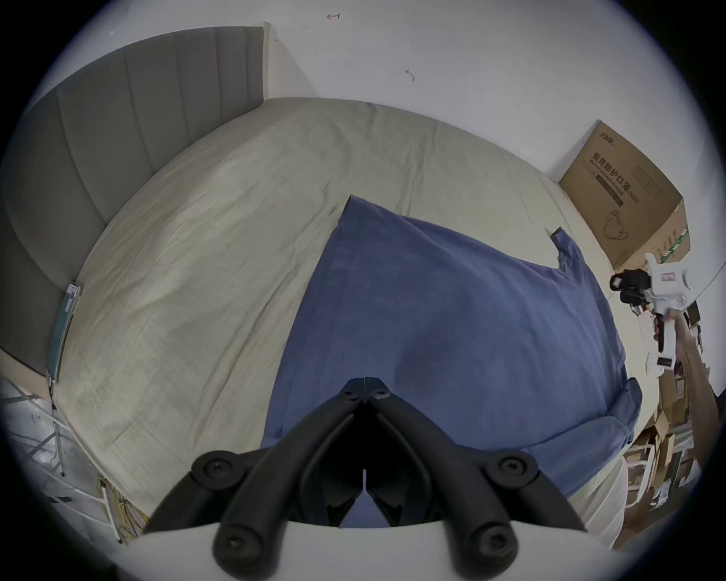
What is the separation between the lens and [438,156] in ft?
1.374

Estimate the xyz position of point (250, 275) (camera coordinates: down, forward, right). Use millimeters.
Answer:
(-16, 197, -113)

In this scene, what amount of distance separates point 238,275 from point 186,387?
0.395ft

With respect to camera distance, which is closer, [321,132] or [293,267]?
[293,267]

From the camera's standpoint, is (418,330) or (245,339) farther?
(418,330)

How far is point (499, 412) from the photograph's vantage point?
0.163 metres

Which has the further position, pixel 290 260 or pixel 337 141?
pixel 337 141

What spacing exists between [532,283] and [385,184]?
27.2 centimetres

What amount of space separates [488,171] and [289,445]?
0.650m

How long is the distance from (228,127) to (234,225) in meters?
0.471

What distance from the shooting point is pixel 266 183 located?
273 mm

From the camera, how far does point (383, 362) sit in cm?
17.5

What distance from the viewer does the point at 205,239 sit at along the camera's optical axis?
210mm

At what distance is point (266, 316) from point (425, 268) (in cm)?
17.1

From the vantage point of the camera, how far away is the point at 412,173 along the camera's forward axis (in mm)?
344

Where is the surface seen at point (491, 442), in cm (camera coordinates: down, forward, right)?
(14.4, 14.8, 12.2)

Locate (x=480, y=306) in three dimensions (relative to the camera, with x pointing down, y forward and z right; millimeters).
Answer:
(17, 217, 130)

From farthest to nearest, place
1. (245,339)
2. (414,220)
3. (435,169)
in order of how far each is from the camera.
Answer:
(435,169) > (414,220) > (245,339)

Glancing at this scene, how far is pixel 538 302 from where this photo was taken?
24.0 centimetres

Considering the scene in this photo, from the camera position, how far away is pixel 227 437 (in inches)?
4.77

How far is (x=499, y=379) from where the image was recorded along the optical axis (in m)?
0.181

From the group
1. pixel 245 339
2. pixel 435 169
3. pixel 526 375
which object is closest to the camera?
pixel 245 339

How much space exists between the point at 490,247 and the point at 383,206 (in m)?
0.164
